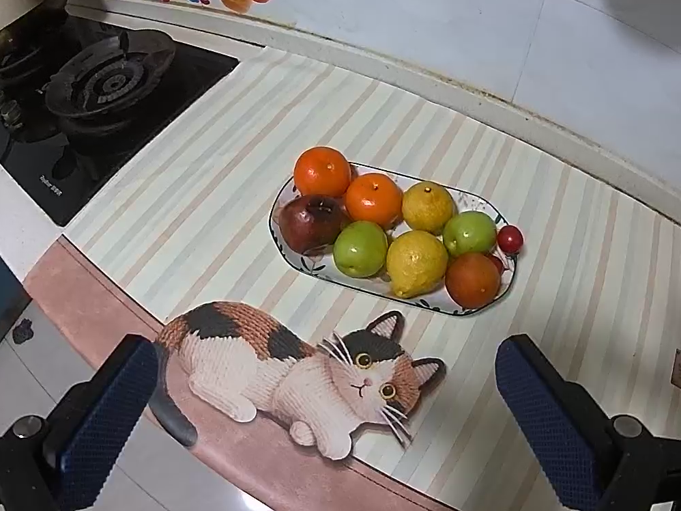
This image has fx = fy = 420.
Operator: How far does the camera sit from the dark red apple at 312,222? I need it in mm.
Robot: Its depth is about 413 millimeters.
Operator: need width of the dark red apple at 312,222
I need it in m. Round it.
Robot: Something like 0.07 meters.
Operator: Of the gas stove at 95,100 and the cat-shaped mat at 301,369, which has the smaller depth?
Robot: The cat-shaped mat is closer to the camera.
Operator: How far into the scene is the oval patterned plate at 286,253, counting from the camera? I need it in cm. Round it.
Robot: 43 centimeters or so.
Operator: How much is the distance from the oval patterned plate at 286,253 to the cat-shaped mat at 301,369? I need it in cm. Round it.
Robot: Somewhere around 12 centimeters.
